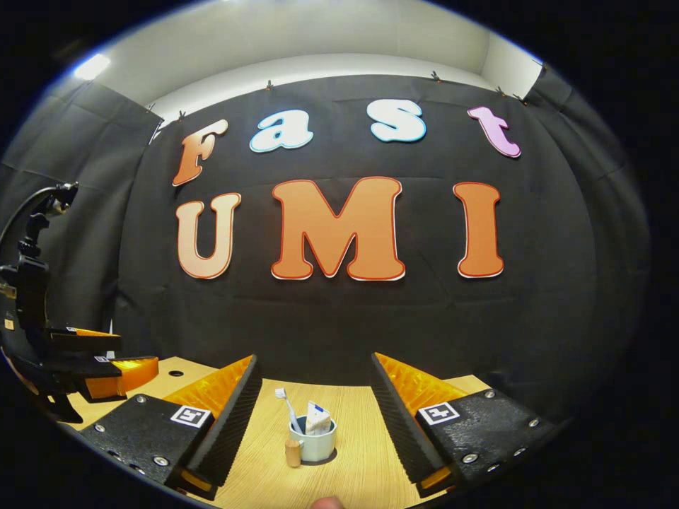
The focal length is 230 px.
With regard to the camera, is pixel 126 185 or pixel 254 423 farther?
pixel 126 185

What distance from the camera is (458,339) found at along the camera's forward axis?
53.9cm

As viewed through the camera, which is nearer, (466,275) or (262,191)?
(466,275)

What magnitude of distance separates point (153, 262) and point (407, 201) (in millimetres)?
953

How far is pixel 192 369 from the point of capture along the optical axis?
57.2 cm

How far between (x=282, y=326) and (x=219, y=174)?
63.8 centimetres

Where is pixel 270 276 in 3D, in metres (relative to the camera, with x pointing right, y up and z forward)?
(-0.197, -0.073, 0.626)

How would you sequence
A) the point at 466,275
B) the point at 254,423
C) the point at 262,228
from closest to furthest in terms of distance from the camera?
the point at 254,423 < the point at 466,275 < the point at 262,228

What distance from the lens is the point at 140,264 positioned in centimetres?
66.0

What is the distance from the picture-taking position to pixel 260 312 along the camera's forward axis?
621 mm

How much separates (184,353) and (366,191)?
92.0 centimetres

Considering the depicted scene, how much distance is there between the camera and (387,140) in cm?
61.9

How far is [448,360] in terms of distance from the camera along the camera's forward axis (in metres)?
0.538

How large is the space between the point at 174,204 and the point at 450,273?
1019mm

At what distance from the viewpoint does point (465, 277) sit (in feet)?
1.799

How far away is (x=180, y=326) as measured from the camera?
2.156ft

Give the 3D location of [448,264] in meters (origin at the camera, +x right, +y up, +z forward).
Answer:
(0.293, -0.027, 0.559)
